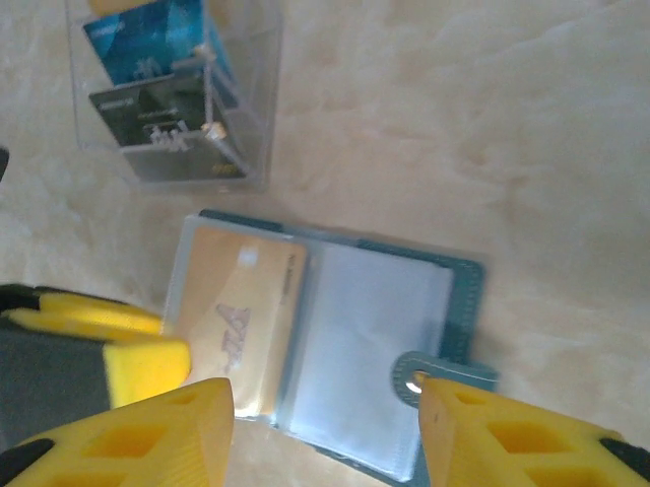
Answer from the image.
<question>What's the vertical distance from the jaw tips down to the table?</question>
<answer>93 mm.</answer>
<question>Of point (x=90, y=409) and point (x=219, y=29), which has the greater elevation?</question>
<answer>Point (x=90, y=409).</answer>
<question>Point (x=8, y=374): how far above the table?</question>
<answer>113 mm.</answer>
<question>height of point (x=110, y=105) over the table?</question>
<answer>43 mm.</answer>
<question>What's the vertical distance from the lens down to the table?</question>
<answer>179 mm.</answer>
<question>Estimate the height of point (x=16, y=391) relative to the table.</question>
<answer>111 mm.</answer>
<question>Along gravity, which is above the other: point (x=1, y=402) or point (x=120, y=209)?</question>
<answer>Point (x=1, y=402).</answer>
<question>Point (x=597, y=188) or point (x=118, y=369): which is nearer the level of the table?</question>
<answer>Point (x=597, y=188).</answer>
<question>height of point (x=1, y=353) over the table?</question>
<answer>115 mm.</answer>
